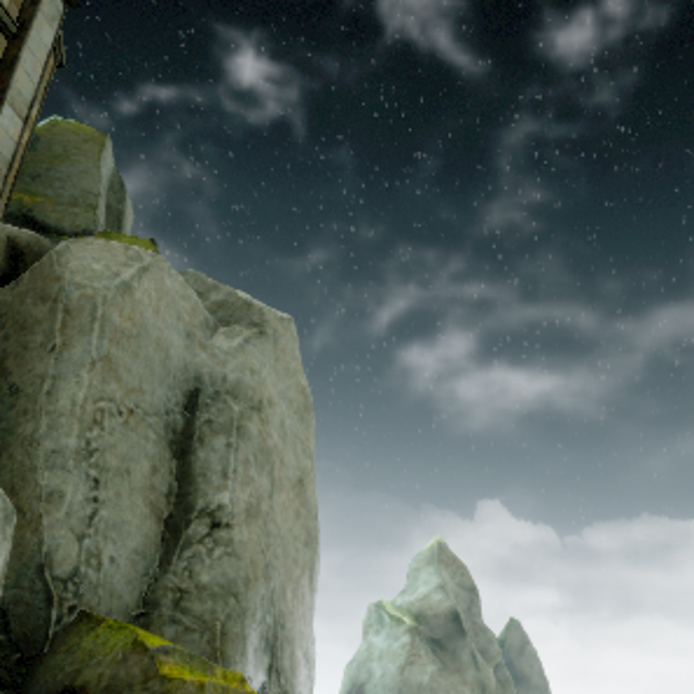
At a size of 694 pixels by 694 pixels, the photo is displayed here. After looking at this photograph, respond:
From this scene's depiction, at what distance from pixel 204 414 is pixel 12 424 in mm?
3429

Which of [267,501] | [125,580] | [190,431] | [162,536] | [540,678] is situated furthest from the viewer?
[540,678]

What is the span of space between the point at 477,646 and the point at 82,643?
187 feet

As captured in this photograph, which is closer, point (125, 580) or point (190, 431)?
point (125, 580)

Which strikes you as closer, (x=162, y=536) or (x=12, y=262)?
(x=162, y=536)

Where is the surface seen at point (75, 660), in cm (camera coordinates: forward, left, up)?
(872, 332, -387)

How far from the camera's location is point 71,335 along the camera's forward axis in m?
11.1

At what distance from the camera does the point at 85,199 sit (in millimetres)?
20690

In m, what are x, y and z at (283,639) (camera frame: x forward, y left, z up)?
(13.20, 1.16, -5.46)

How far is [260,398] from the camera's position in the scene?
578 inches

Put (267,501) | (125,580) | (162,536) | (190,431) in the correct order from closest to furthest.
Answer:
(125,580) → (162,536) → (190,431) → (267,501)

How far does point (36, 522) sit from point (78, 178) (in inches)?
529

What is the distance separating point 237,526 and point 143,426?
234 cm

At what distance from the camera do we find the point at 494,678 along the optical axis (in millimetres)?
54989

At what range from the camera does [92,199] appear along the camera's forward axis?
20.8 metres

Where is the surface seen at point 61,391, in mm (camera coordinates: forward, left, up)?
(10713, 4086, -714)

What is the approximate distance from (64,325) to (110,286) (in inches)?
38.7

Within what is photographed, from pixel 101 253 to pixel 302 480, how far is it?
6613mm

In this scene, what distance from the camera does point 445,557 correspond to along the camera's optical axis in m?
64.3

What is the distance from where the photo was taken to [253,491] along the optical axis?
13.3 meters

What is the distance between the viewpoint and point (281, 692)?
12.7 meters

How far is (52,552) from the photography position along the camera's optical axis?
9768mm
